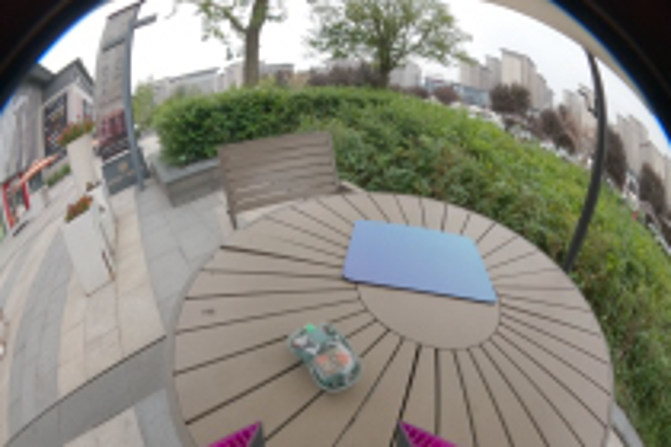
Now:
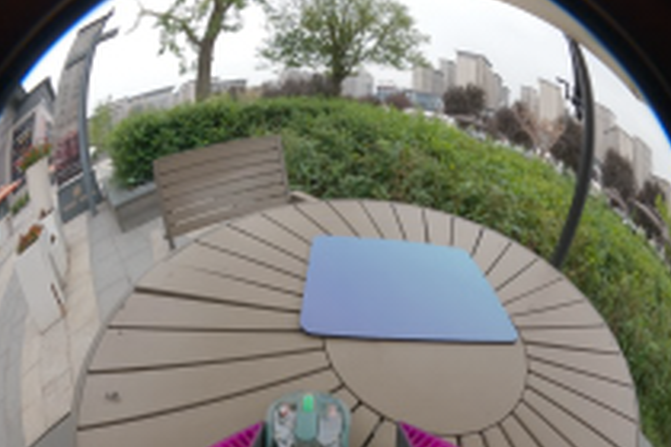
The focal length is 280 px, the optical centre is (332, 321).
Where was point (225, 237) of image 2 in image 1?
[288, 215]
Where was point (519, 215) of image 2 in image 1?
[546, 217]
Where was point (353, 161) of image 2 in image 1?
[397, 154]
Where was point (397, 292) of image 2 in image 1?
[410, 261]
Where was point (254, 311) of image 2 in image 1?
[311, 265]
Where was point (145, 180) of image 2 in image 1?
[196, 159]
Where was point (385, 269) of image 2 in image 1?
[404, 246]
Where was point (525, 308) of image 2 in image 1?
[510, 283]
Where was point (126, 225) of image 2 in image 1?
[177, 200]
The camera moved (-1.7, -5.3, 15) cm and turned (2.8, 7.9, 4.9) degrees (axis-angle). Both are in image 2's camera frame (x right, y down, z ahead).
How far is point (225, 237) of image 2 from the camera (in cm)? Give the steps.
Match in image 1: (288, 215)
Lens distortion: too large to triangulate
Estimated depth ≈ 42.5 cm
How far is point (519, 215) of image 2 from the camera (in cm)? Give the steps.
Match in image 1: (546, 217)
Lens distortion: too large to triangulate
Estimated depth ≈ 121.5 cm
